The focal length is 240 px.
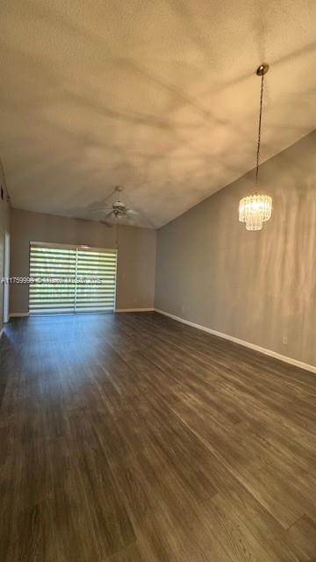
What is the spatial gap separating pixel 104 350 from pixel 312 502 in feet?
10.2

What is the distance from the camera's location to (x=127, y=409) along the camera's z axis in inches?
92.8

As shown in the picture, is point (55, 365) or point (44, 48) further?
point (55, 365)

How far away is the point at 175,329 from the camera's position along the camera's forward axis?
5.66 meters

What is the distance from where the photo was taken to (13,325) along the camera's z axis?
17.6 feet

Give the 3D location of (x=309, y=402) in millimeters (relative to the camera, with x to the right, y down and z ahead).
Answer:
(1691, 1357, 2643)

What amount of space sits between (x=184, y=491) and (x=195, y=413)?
87 centimetres

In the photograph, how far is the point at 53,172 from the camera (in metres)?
4.44

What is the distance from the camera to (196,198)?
582cm

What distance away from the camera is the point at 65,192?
529cm

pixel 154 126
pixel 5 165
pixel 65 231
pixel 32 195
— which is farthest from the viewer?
pixel 65 231

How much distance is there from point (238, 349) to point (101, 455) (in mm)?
3245

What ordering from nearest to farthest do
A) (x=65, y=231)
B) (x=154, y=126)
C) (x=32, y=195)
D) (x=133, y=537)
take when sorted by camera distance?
1. (x=133, y=537)
2. (x=154, y=126)
3. (x=32, y=195)
4. (x=65, y=231)

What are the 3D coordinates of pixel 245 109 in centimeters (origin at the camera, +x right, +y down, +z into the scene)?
(119, -233, 322)

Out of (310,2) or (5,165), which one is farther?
(5,165)

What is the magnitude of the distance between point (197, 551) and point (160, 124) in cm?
423

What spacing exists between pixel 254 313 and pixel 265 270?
832 mm

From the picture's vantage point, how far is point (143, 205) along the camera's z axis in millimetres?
6176

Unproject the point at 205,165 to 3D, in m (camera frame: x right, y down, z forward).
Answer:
(0.92, -2.22, 4.54)

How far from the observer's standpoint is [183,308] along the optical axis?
6520 mm

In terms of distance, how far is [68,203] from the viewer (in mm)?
5824

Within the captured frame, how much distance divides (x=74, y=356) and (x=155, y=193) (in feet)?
13.0

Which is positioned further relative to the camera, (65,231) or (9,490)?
(65,231)
